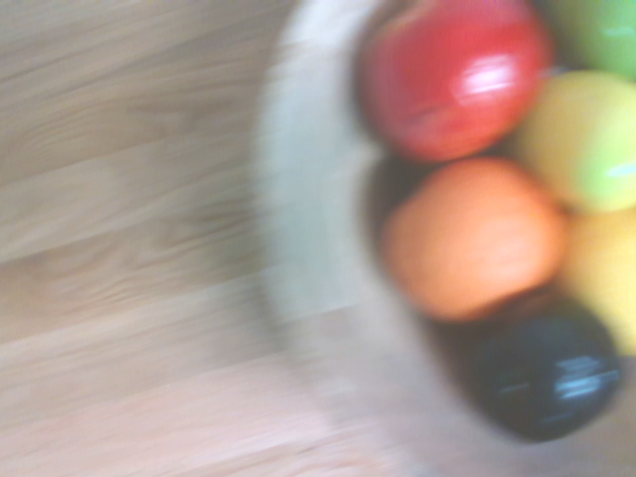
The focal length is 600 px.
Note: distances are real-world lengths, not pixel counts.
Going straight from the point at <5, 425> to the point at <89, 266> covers 106 mm.
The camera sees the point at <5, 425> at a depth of 364 mm.
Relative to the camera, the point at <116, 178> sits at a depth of 388 mm.
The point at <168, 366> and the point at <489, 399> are 192 mm apart.
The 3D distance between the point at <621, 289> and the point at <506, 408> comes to 70 mm.
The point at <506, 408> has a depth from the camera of 256 mm.
